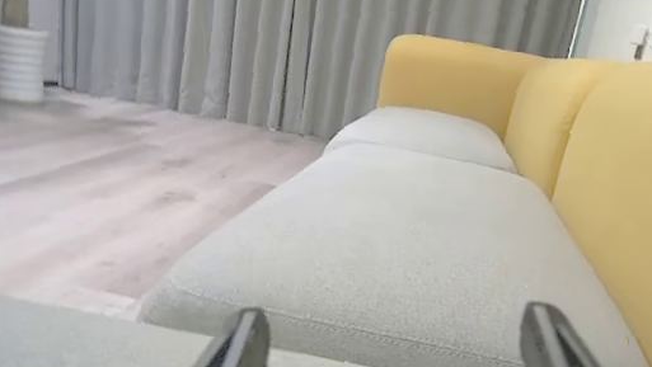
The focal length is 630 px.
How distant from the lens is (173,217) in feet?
6.252

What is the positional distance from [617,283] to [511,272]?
0.720ft

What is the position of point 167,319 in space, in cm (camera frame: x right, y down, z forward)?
(-16.1, 13.9, 64.3)

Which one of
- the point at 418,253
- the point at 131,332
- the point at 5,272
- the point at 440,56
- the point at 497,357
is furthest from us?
the point at 440,56

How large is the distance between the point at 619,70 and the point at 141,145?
1.991m

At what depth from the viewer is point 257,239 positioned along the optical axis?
2.470 ft

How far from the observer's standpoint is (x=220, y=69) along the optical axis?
3.769 meters

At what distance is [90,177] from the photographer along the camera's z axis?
2216 millimetres

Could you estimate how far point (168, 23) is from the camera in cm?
376.9

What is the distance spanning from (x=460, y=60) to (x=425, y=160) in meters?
1.431

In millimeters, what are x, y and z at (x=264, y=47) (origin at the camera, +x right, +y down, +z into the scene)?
(-330, -748, 3707)

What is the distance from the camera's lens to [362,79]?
3647mm

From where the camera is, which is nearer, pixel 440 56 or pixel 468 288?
pixel 468 288

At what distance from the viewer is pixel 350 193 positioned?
99.0 centimetres

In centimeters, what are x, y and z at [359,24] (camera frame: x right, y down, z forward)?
(19.1, -86.0, 359.9)

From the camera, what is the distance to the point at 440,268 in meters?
0.717

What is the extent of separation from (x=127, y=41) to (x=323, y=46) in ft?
3.678

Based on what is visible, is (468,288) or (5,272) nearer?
(468,288)

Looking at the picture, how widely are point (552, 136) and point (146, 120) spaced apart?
2327mm

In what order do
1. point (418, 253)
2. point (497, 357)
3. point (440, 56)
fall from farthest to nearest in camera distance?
point (440, 56) > point (418, 253) > point (497, 357)

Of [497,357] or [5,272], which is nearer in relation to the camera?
[497,357]

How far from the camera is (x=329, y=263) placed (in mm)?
700

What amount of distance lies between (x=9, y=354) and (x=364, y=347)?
0.314m
